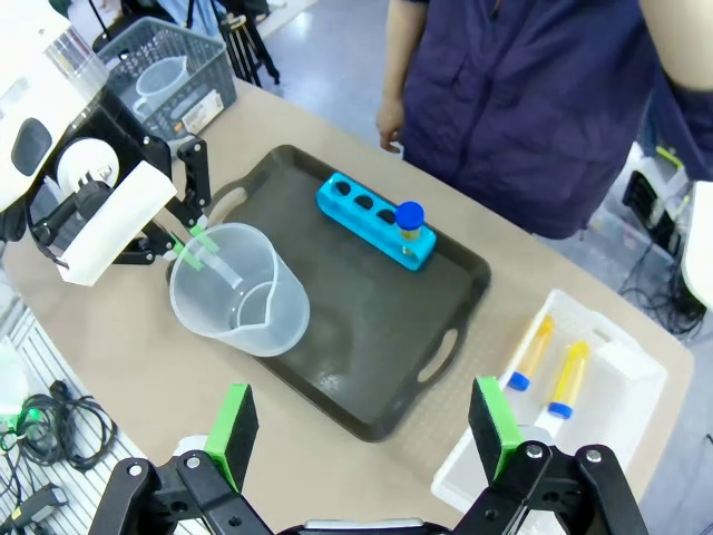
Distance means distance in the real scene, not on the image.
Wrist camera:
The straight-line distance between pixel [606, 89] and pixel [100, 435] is 989 mm.
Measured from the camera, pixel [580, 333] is 489 mm away.
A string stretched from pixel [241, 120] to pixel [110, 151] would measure 532 mm.
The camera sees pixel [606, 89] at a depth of 406 mm.
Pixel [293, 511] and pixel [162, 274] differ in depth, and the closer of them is pixel [293, 511].
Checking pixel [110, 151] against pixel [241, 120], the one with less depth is pixel [110, 151].
